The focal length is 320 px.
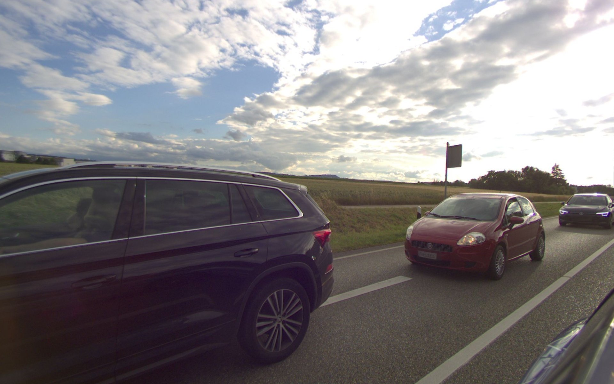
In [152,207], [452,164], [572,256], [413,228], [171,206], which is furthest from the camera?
[452,164]

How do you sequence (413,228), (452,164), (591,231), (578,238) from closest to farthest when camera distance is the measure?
(413,228) < (578,238) < (591,231) < (452,164)

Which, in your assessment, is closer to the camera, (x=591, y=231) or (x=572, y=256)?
(x=572, y=256)

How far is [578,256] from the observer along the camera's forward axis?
24.0ft

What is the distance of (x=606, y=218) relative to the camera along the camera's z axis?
13.3 meters

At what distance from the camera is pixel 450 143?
15.0 m

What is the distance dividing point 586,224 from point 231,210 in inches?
708

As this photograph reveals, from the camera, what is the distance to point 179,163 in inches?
102

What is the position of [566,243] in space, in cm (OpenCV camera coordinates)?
(762, 152, 918)

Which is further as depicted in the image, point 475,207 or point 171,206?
point 475,207

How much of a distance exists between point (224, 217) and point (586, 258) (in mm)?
8406

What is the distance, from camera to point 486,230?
5367 millimetres

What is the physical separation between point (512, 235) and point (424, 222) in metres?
1.46

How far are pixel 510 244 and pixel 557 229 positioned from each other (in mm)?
9524

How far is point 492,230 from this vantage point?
539 cm

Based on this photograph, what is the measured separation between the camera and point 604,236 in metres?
10.7

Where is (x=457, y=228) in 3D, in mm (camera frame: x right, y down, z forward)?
(2715, 666, 5565)

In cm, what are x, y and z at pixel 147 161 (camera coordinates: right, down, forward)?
(-121, -20, 247)

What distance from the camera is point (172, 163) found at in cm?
256

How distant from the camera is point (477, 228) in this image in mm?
5450

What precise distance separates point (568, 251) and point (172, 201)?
962 centimetres

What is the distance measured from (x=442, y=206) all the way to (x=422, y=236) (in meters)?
1.58

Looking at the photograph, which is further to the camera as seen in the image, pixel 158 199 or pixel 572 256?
pixel 572 256
